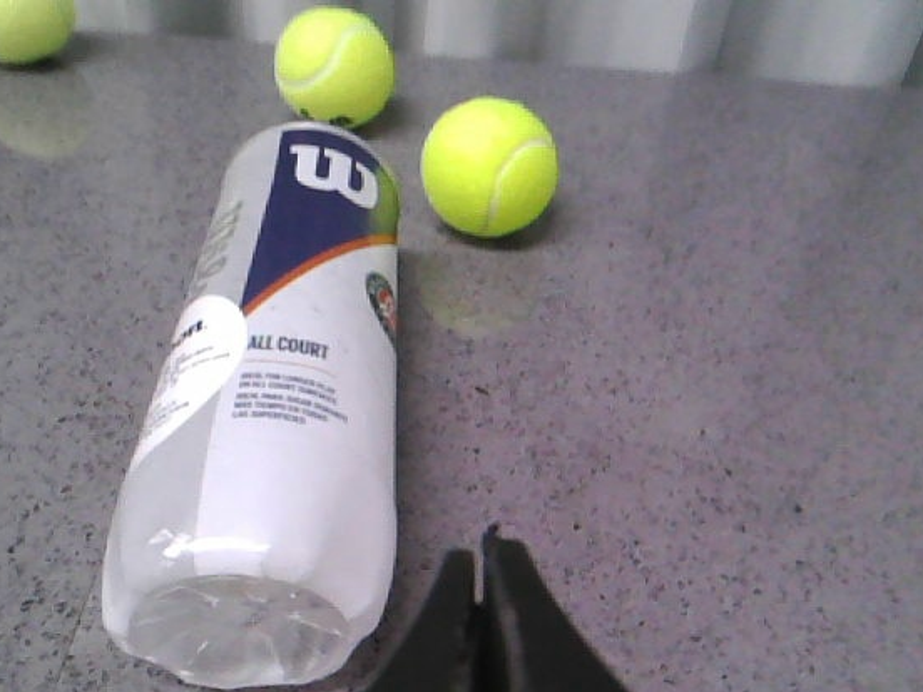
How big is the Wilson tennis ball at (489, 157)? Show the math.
True span ≈ 6.4 cm
Edges: (489, 97), (489, 236)
Span in the image = 236 − 97 = 139 px
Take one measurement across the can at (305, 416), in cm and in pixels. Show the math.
True span ≈ 7.0 cm
Edges: (159, 378), (394, 439)
Span in the image = √((394 − 159)² + (439 − 378)²) = 243 px
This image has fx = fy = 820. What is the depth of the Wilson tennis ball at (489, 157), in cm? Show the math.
Depth = focal length × true span / span in the image = 820 × 6.4 / 139 = 37.8 cm
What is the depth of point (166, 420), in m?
0.222
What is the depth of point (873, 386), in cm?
36.4
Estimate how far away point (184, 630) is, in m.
0.208
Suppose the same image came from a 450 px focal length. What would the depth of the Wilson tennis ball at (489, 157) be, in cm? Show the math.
Depth = focal length × true span / span in the image = 450 × 6.4 / 139 = 20.7 cm
